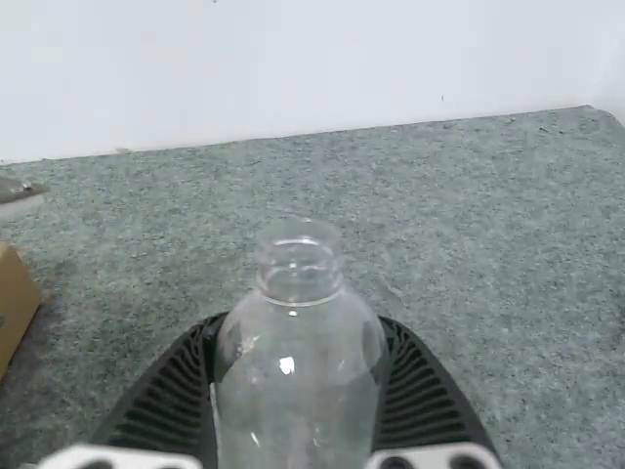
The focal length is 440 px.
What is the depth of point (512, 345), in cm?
28.1
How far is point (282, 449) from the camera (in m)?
0.109
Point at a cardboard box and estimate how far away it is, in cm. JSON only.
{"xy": [20, 295], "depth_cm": 26.3}
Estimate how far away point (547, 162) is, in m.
0.415
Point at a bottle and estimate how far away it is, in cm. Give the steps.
Position in the image: (300, 361)
Endpoints: (217, 343), (385, 343)
Apparent size = 385 - 217 = 168 px
Actual size ≈ 4.3 cm
Depth = focal length * actual size / apparent size = 440 * 4.3 / 168 = 11.3 cm
